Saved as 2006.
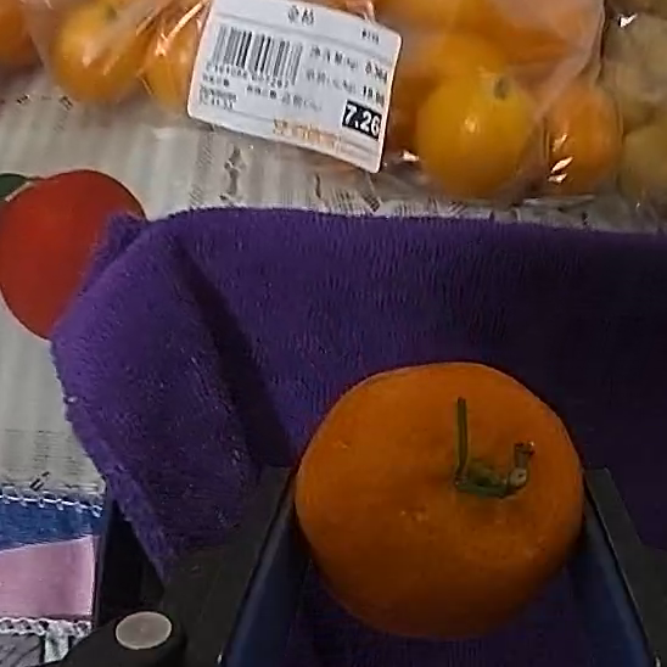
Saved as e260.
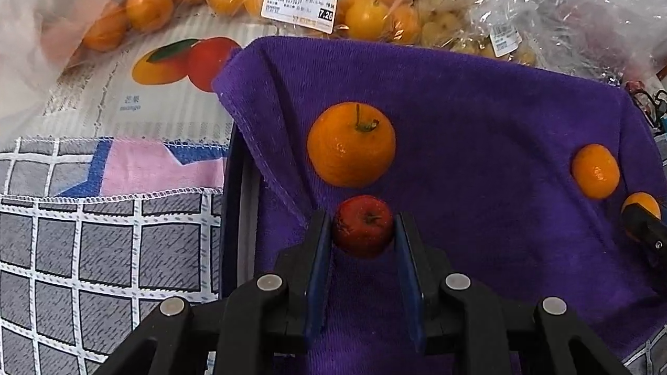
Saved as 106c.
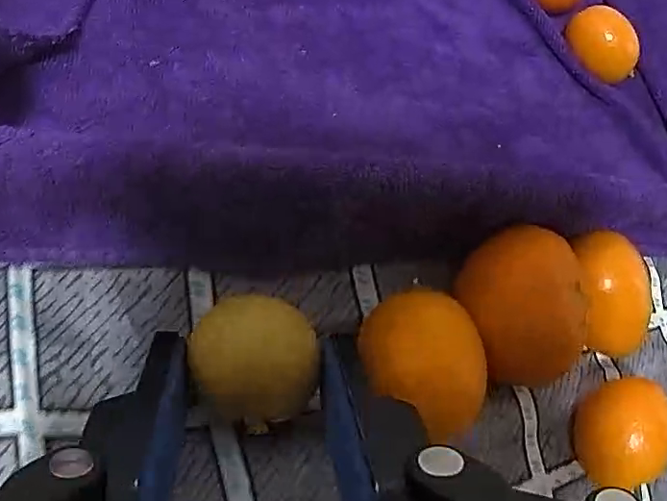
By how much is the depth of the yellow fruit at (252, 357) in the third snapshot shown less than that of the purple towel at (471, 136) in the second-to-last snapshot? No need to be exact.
9 cm
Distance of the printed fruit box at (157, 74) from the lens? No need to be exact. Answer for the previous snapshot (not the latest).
about 18 cm
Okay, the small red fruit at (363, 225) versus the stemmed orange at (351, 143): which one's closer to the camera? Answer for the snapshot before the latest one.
the small red fruit
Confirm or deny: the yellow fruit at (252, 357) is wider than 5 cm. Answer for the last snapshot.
nope
